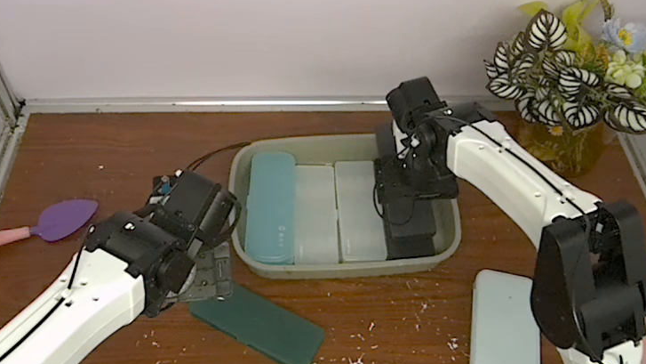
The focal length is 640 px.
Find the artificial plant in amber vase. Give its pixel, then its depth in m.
(573, 76), 0.889 m
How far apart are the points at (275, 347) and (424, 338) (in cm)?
21.8
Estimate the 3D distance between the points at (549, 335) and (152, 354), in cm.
55.1
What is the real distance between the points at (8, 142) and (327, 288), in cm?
69.5
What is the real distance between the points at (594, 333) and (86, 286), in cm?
45.6
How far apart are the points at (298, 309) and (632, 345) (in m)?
0.470
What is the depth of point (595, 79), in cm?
88.5
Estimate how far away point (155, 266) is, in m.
0.560
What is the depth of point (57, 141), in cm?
120.9
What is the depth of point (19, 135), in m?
1.228
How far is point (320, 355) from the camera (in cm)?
91.9
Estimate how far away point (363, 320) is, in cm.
95.2
